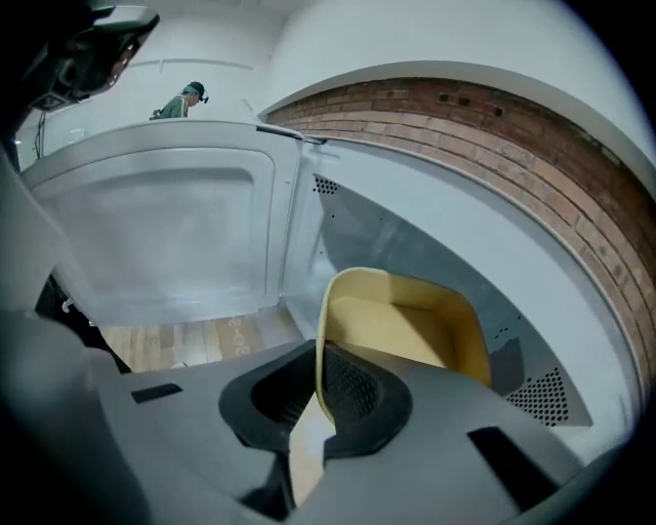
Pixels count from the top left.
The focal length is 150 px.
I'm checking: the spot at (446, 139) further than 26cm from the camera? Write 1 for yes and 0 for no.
1

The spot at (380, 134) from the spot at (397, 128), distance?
Roughly 8.1cm in a straight line.

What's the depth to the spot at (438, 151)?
38.3cm, roughly.

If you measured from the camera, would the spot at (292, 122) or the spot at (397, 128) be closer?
The spot at (397, 128) is closer to the camera.

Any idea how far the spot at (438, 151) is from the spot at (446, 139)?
Looks like 4.9cm.

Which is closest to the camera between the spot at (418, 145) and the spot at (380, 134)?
The spot at (418, 145) is closer.

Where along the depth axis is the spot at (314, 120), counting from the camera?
That's 85.6cm.

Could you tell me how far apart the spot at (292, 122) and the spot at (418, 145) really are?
Approximately 122.3cm.

